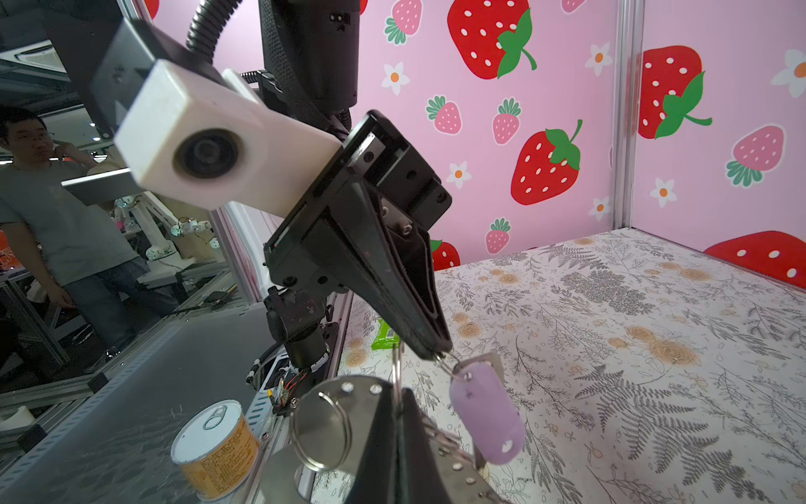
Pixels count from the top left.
Operator: Left or right of the claw is the lilac key at (485, 408)?
Robot: right
Operator: the move, not forward, that aims the claw at the tin can at (214, 448)?
Robot: left 202 millimetres, down 242 millimetres
Operator: From the fingertips, how far forward (along the gripper axis) is the tin can at (214, 448)?
Robot: around 125 millimetres
